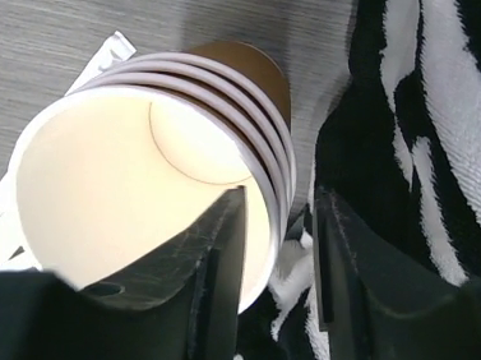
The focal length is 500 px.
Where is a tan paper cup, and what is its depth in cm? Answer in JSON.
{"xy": [116, 166], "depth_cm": 20.5}
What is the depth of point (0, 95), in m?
0.291
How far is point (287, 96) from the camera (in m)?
0.252
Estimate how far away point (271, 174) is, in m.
0.153
